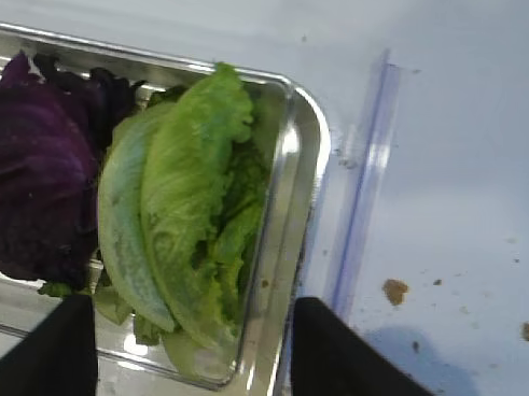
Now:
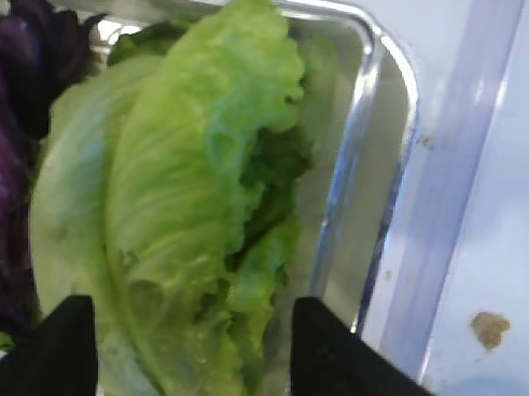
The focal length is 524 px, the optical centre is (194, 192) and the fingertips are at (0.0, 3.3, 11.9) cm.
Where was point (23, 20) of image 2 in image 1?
[98, 83]
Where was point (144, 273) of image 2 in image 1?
[162, 227]
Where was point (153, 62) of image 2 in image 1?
[171, 105]
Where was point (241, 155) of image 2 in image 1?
[219, 152]
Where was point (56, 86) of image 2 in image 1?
[115, 121]
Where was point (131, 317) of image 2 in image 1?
[153, 259]
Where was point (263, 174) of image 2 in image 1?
[239, 176]
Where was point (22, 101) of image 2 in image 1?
[94, 128]
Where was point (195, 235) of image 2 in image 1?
[193, 200]
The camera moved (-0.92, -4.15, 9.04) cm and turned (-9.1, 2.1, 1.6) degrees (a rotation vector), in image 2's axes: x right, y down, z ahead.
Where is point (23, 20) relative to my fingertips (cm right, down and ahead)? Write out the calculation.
Match in image 1: (98, 83)
Lens distortion: small
With the camera's turn undone = (98, 83) rotated by (9.1, -2.1, -1.6) degrees = (69, -6)
Shift in x = 69 - 23 = 46 px
Pixels from centre = 69 - 194 = -125 px
Depth = (focal length * move right - pixels from centre * move ahead) / shift = (524 * (-0.92) - (-125) * 9.04) / 46 = (-482.08 - (-1130)) / 46 = 647.92 / 46 = 14.1 cm
Right of the camera = (x - centre x) * depth / focal length = (23 - 194) * 14.1 / 524 = -4.6 cm
Down from the camera = (y - centre y) * depth / focal length = (20 - 192) * 14.1 / 524 = -4.6 cm
From the fingertips = (right, down, depth) - fingertips = (-4.6, -4.6, 14.1) - (0.0, 3.3, 11.9) = (-4.6, -7.9, 2.2) cm
Would closing now pinch that exact spot? no
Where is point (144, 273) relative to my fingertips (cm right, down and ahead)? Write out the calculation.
Match in image 1: (162, 227)
Lens distortion: small
With the camera's turn undone = (162, 227) rotated by (9.1, -2.1, -1.6) degrees = (142, 145)
Shift in y = 145 - 273 = -128 px
Pixels from centre = 145 - 192 = -47 px
Depth = (focal length * move down - pixels from centre * move ahead) / shift = (524 * (-4.15) - (-47) * 9.04) / (-128) = (-2174.6 - (-424.88)) / (-128) = -1749.72 / (-128) = 13.7 cm
Right of the camera = (x - centre x) * depth / focal length = (144 - 194) * 13.7 / 524 = -1.3 cm
Down from the camera = (y - centre y) * depth / focal length = (273 - 192) * 13.7 / 524 = 2.1 cm
From the fingertips = (right, down, depth) - fingertips = (-1.3, 2.1, 13.7) - (0.0, 3.3, 11.9) = (-1.3, -1.2, 1.8) cm
Would closing now pinch that exact spot? no
